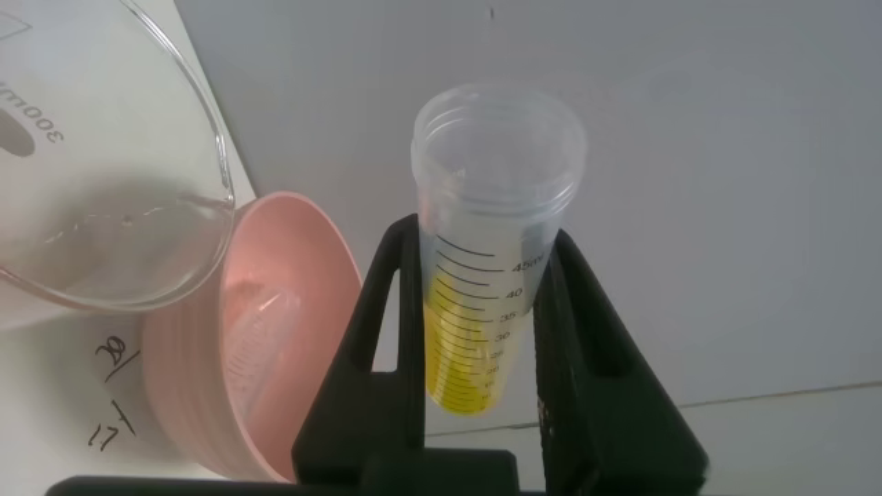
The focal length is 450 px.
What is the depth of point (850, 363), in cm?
33.7
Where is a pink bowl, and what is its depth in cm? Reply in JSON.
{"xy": [290, 255], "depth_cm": 27.7}
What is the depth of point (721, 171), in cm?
29.2
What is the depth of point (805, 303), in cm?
32.2
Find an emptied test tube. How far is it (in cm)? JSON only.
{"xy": [476, 255], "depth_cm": 10.2}
